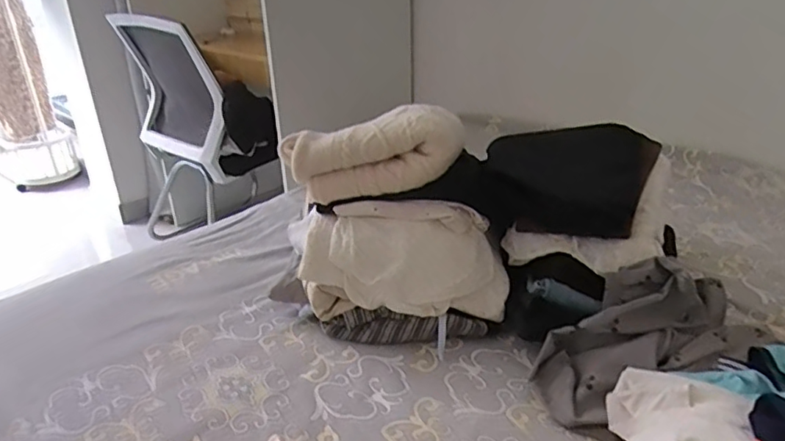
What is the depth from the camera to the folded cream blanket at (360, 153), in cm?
95.7
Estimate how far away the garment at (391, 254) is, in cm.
94.8
